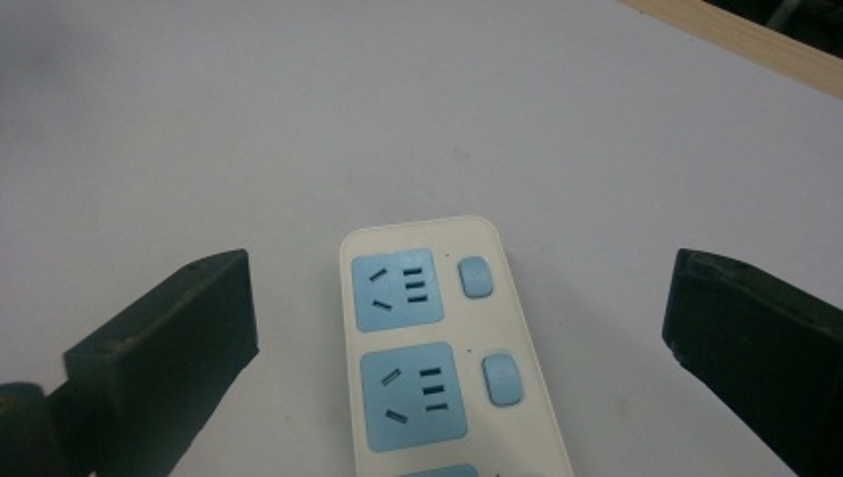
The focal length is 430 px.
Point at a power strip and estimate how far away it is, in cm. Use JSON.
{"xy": [448, 348], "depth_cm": 16.0}
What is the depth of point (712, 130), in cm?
26.6
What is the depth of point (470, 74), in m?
0.29
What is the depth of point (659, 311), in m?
0.20
